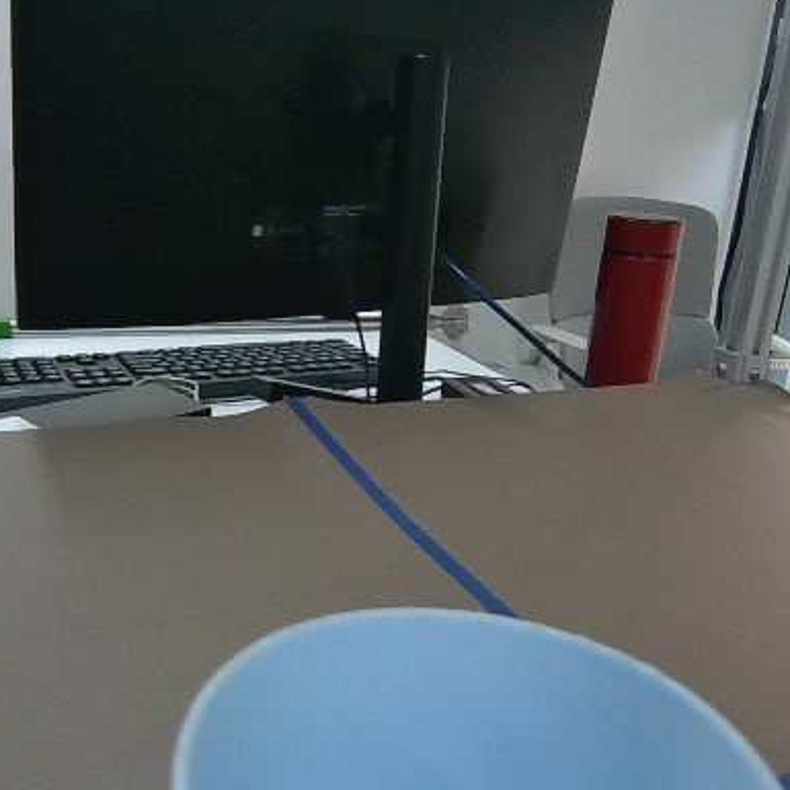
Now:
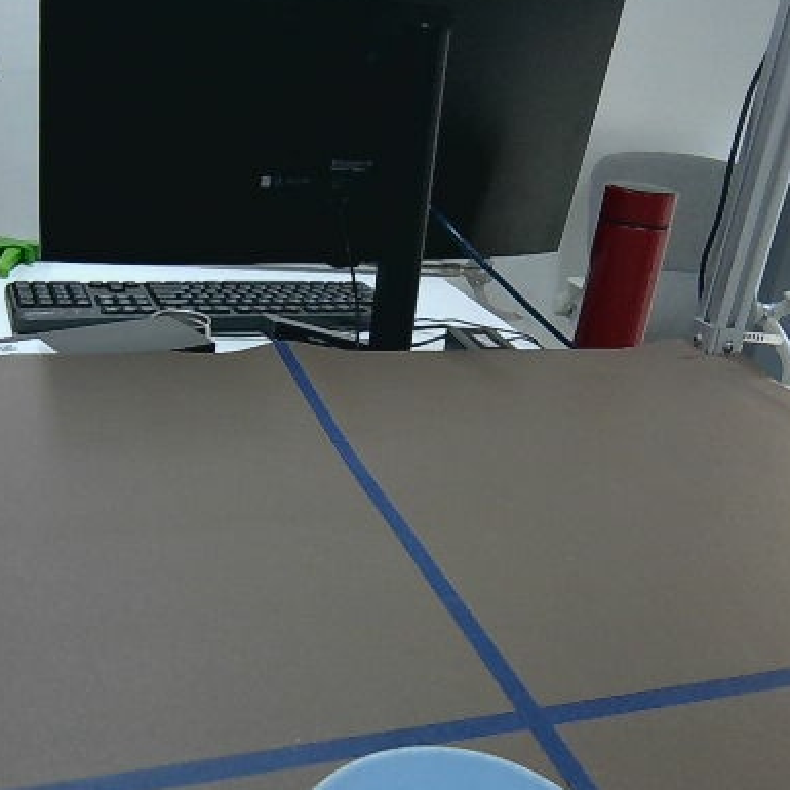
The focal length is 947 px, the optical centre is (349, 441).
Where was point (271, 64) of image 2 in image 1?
[257, 105]
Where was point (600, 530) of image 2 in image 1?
[694, 577]
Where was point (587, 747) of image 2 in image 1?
out of view
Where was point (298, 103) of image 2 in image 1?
[286, 146]
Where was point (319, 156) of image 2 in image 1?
[310, 202]
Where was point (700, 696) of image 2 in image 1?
out of view
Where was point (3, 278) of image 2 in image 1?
out of view
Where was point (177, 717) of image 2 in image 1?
out of view
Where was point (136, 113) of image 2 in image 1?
[116, 163]
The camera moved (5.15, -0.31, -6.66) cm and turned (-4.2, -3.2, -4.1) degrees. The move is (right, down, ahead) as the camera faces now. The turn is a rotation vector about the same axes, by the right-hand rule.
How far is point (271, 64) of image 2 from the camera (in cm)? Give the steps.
Same point in image 1: (257, 105)
Lens distortion: small
With the camera's turn undone = (257, 105) rotated by (4.2, 3.2, 4.1) degrees = (336, 22)
Disparity in x = 336 - 271 = 65 px
Pixels from centre = 336 - 349 = -13 px
Depth = (focal length · move right - pixels from centre · move ahead) / disparity = (947 · 5.15 - (-13) · (-6.66)) / 65 = (4877.05 - 86.58) / 65 = 4790.47 / 65 = 73.7 cm
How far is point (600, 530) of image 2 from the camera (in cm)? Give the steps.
Same point in image 1: (694, 577)
Lens distortion: small
With the camera's turn undone = (694, 577) rotated by (4.2, 3.2, 4.1) degrees = (743, 535)
Disparity in x = 743 - 600 = 143 px
Pixels from centre = 743 - 349 = 394 px
Depth = (focal length · move right - pixels from centre · move ahead) / disparity = (947 · 5.15 - 394 · (-6.66)) / 143 = (4877.05 - (-2624.04)) / 143 = 7501.09 / 143 = 52.5 cm
